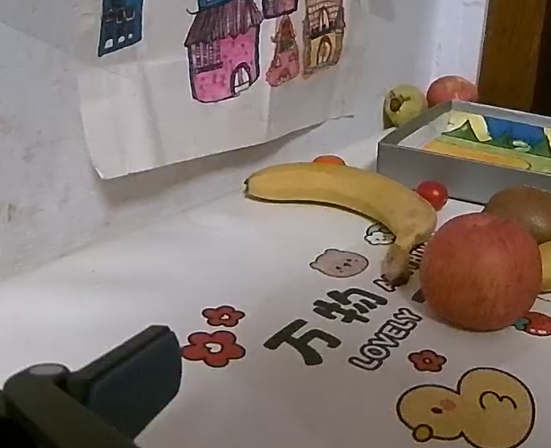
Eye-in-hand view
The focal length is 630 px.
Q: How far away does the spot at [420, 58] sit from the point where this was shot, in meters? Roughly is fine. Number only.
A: 0.79
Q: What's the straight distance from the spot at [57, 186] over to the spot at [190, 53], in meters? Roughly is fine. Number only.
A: 0.14
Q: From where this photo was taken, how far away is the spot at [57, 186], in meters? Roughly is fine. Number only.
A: 0.37
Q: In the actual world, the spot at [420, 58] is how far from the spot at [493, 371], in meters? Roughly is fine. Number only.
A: 0.58
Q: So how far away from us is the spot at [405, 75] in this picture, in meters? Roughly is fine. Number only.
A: 0.76
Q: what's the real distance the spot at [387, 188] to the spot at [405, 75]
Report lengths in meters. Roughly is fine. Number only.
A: 0.35
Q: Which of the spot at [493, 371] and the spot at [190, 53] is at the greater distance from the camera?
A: spot at [190, 53]
